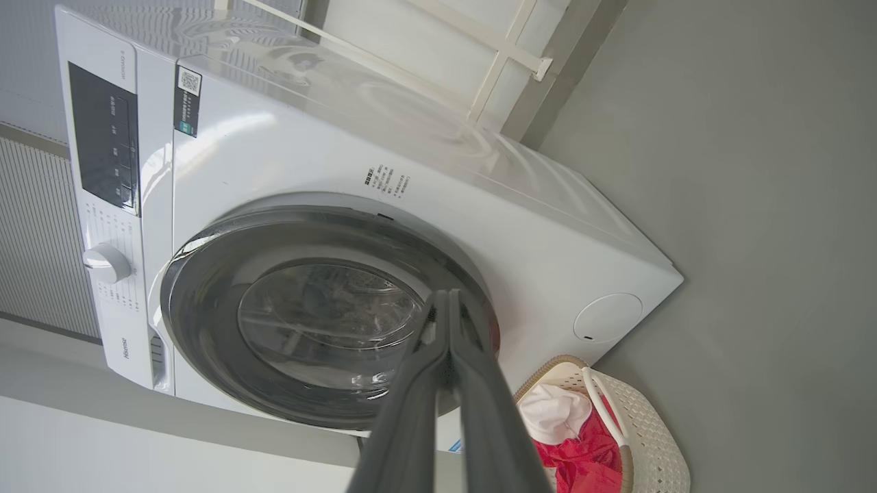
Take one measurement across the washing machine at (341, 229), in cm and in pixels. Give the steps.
Real size ≈ 76.4 cm
Endpoints: (74, 179), (669, 292)
Apparent size = √((669 - 74)² + (292 - 179)²) = 606 px
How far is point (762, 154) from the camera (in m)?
0.401
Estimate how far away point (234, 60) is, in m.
0.355
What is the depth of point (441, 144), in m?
0.432
